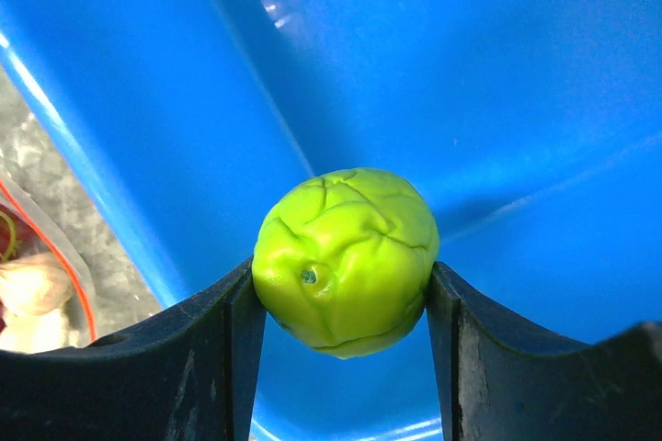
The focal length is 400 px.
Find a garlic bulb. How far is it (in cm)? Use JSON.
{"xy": [30, 279], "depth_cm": 29.2}
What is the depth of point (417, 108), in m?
0.23
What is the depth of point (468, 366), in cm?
8.6
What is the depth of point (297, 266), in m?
0.11
